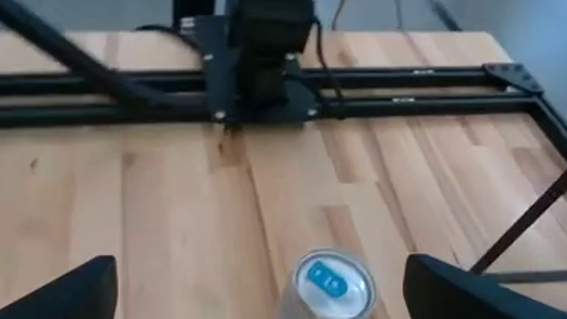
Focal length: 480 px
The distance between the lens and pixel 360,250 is 47.3 cm.
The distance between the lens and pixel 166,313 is 38.8 cm.
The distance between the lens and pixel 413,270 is 10.7 cm.
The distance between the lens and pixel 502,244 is 42.8 cm.
